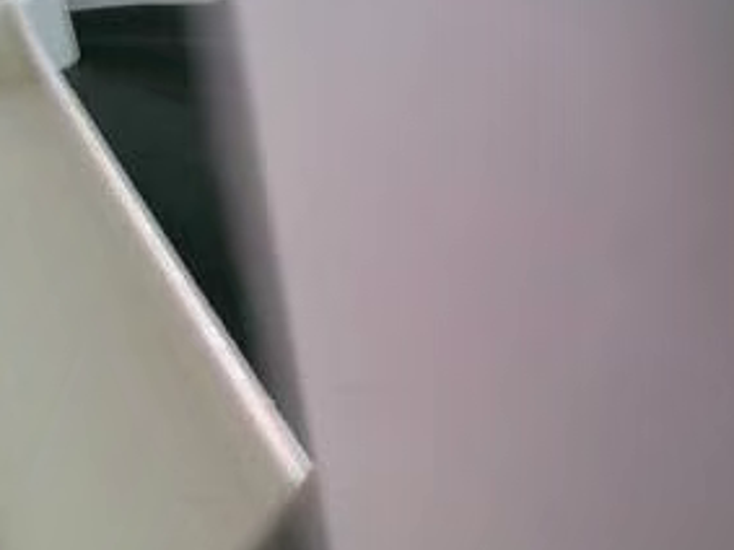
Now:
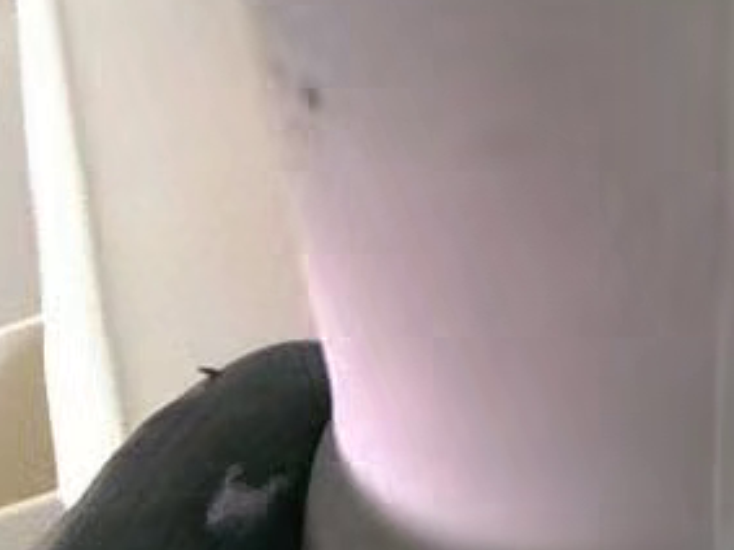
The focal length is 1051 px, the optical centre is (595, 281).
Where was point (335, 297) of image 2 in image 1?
moved
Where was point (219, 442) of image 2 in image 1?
on the gripper
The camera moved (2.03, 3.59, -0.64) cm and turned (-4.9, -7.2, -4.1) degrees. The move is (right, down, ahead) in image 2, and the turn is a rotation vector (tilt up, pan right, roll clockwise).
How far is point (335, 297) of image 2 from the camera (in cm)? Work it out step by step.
Match in image 1: it moved, so can't triangulate
Depth by eye: about 6.2 cm
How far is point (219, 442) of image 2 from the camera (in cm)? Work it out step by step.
Match in image 1: it moves with the camera, so can't triangulate
Depth by eye: about 7.2 cm
